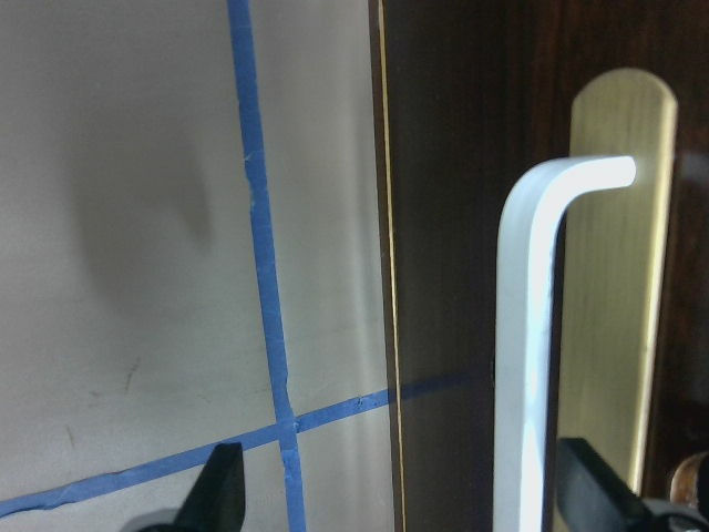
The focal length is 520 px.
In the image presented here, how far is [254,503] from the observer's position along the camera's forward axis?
1.007 feet

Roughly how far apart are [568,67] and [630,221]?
1.96 inches

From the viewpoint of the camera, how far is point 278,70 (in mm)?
250

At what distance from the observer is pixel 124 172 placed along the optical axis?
9.18 inches

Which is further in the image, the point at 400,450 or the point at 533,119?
the point at 400,450

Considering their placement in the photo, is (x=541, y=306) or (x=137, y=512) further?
(x=137, y=512)

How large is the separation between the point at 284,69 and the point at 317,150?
0.138ft

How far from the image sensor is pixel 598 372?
0.153m

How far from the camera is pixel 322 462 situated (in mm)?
320

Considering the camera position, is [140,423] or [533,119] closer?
[533,119]

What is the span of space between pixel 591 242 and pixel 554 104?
0.044 metres

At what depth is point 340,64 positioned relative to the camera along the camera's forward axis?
0.859ft

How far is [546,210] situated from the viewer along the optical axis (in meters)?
0.131

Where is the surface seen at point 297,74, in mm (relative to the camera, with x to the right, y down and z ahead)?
(-32, -93, 254)

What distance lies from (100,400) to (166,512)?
0.079m

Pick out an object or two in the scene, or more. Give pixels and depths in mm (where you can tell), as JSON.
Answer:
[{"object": "drawer", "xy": [443, 222]}, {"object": "brass-coloured backplate", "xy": [620, 222], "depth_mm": 140}]

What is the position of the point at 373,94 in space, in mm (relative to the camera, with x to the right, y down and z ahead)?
(5, -89, 271)

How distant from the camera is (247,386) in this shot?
0.285 meters
